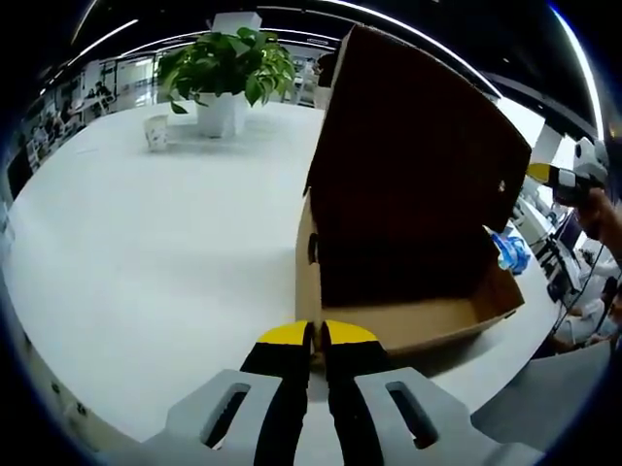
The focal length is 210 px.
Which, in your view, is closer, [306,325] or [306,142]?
[306,325]

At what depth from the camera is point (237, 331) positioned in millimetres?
172

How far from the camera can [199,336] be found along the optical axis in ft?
0.511

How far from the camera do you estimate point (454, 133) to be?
0.518 ft

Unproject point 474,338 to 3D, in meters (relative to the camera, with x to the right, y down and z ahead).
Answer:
(0.235, 0.161, 0.209)

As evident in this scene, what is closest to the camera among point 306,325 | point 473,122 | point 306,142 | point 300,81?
point 306,325

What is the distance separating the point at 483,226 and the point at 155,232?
1.606 feet

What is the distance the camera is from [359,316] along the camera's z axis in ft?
0.645

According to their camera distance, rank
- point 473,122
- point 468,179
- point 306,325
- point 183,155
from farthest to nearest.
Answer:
point 183,155
point 468,179
point 473,122
point 306,325

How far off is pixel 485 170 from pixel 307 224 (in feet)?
0.744

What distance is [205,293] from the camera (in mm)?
189

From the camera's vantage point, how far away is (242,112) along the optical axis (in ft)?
1.496

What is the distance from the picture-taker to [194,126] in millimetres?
499

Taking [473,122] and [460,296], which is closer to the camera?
[473,122]

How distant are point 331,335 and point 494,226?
31.6 centimetres

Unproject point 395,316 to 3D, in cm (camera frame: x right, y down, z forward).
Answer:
(8.4, 9.5, 20.0)

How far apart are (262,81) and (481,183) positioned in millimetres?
473

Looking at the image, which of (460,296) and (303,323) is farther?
(460,296)

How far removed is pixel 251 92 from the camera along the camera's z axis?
1.071ft

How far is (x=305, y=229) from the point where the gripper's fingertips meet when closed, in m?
0.069

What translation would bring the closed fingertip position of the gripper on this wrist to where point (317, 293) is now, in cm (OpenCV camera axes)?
(0.2, -1.4, -0.8)

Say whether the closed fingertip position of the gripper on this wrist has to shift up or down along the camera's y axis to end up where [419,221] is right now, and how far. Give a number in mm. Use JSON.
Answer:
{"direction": "up", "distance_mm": 61}

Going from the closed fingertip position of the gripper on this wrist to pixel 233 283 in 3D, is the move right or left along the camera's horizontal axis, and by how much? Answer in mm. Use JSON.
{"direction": "left", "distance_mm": 90}

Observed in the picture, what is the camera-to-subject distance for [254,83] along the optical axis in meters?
0.323

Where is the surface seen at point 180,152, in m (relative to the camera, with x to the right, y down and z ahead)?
(-0.322, -0.182, 0.375)

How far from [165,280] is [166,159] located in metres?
0.315

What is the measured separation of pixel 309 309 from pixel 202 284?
0.465 ft
